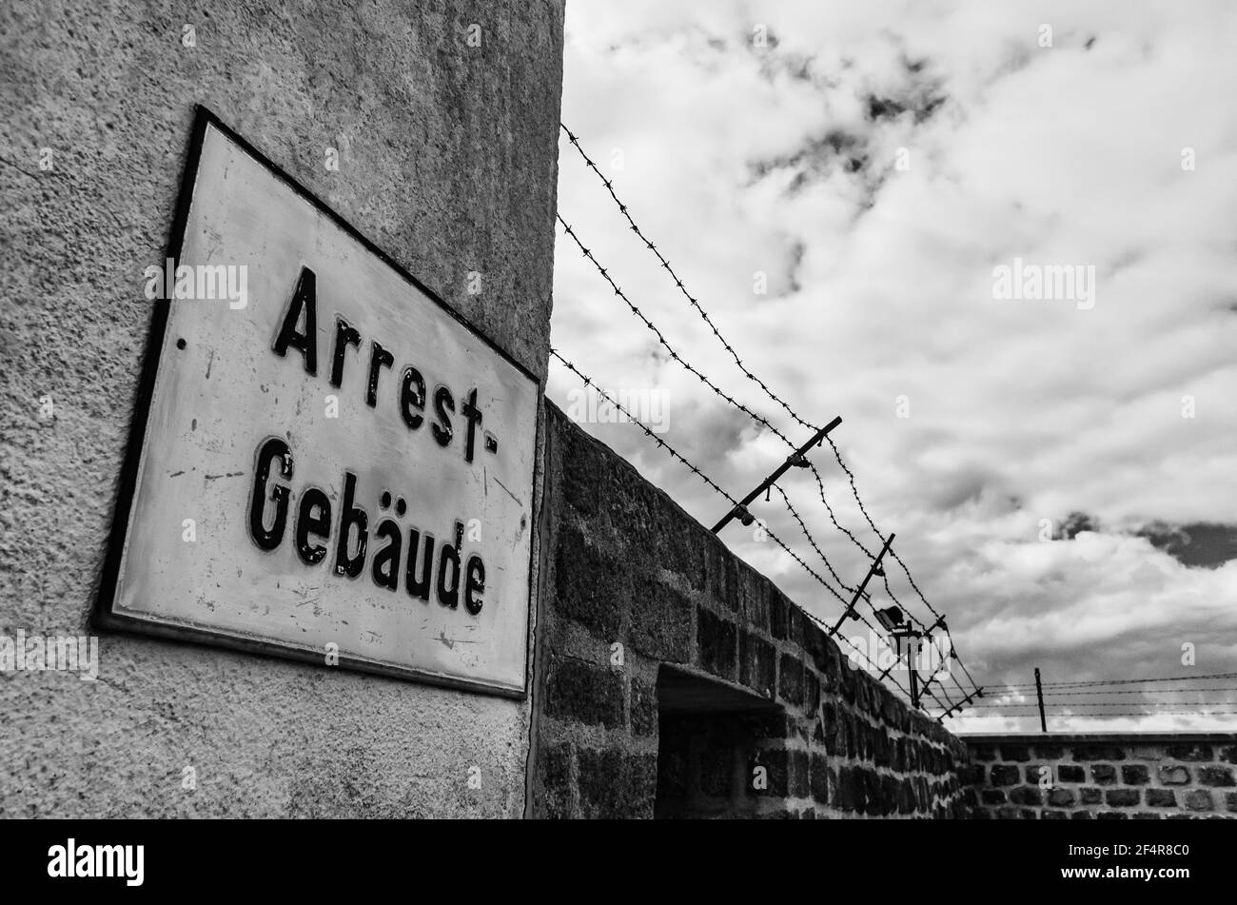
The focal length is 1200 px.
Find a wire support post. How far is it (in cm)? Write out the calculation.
Location: (775, 476)
Edge pixels: (714, 533), (840, 417)
Span in the image = √((840 − 714)² + (533 − 417)²) = 171 px
Actual span ≈ 65.0 cm
Depth = focal length × actual span ÷ span in the image = 1200 × 65.0 ÷ 171 = 456.1 cm
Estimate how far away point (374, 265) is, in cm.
175.1
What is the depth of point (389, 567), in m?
1.726
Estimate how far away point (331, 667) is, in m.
1.625
